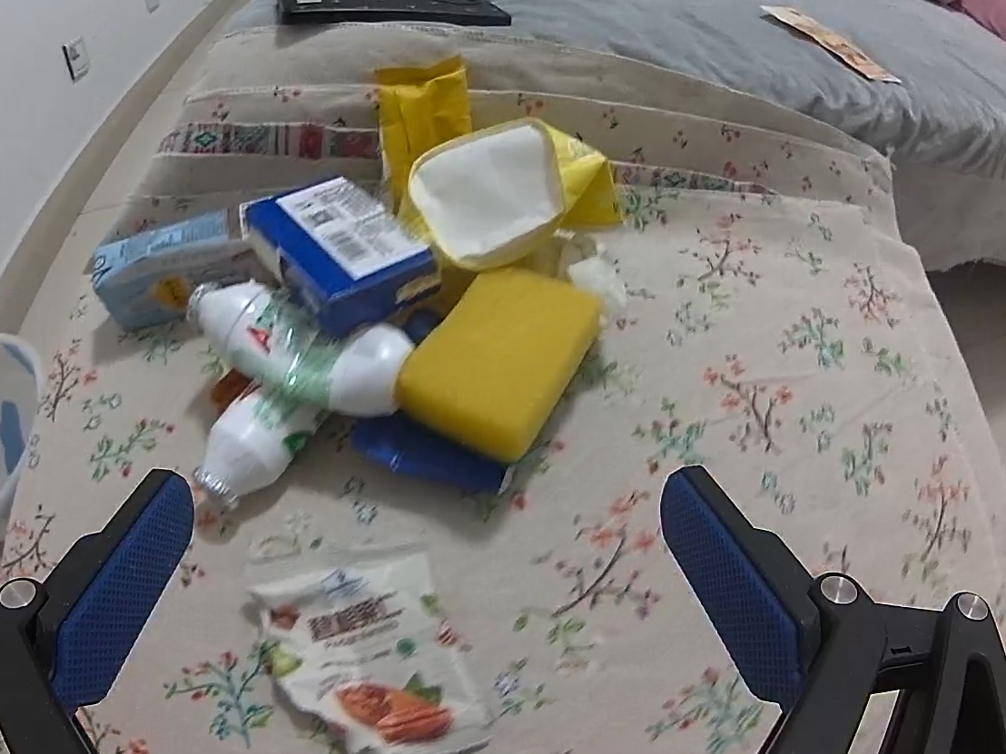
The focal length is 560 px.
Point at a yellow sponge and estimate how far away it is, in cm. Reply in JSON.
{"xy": [484, 381], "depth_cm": 22.2}
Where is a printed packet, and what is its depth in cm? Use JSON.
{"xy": [359, 651], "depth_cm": 19.3}
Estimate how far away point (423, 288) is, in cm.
25.2
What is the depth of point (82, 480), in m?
0.251
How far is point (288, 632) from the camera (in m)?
0.198
